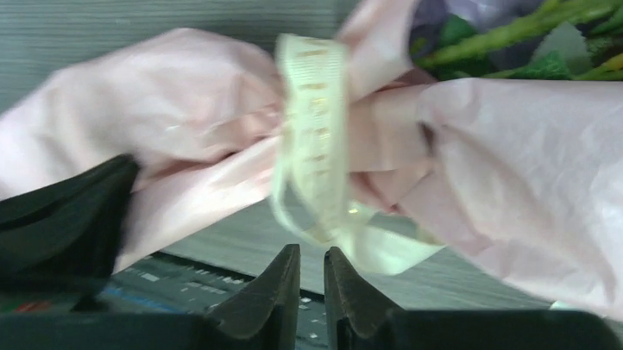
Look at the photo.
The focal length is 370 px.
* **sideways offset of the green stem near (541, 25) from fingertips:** Right: 7.5 cm.
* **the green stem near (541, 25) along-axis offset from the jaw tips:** 4.0 cm.
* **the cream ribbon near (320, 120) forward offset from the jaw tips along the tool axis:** 2.1 cm.
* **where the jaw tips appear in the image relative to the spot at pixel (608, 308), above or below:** Above.
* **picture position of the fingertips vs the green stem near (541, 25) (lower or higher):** Lower.
